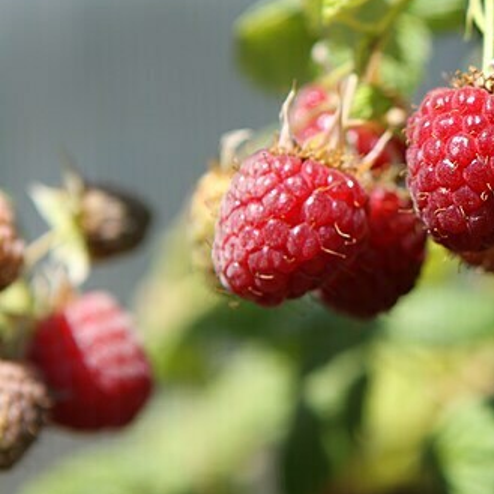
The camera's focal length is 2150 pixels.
Compute the depth of the red raspberry at x=475, y=165 in camera coordinates. I need it in inches. Number only.
11.3
